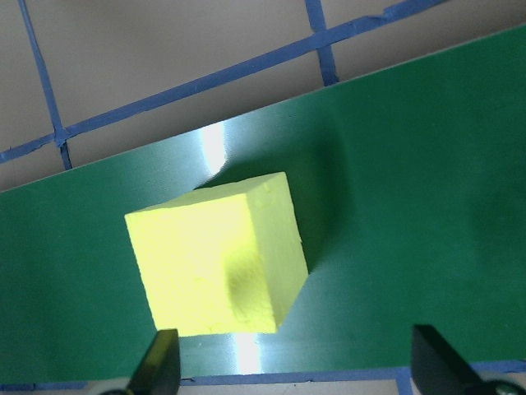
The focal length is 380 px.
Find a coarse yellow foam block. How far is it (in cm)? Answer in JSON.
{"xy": [219, 257], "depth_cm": 15.4}
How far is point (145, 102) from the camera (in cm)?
30.7
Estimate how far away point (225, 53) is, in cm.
27.8
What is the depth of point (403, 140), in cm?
18.4
